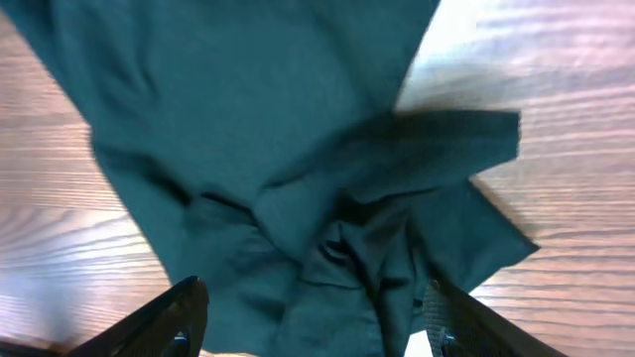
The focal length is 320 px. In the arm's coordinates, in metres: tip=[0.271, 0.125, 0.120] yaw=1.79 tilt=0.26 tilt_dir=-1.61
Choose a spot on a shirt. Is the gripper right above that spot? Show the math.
Shirt: pixel (299, 149)
Where the gripper would land: (364, 164)
Error right in the picture ≈ -0.044 m
Error up in the picture ≈ 0.007 m
Picture right, in the arm's axes = (cos(yaw), sin(yaw)) = (cos(1.79), sin(1.79)) = (-0.217, 0.976)
Picture up, in the arm's axes = (-sin(yaw), cos(yaw)) = (-0.976, -0.217)
Move = error right * picture right + error up * picture up = -0.044 * (-0.217, 0.976) + 0.007 * (-0.976, -0.217) = (0.003, -0.044) m
Target = tip + move = (0.271, 0.125) + (0.003, -0.044) = (0.274, 0.081) m
Distance to move = sqrt(0.003^2 + (-0.044)^2) = 0.044 m
Lined up (within 0.02 m)? 0.044 >= 0.02, so no
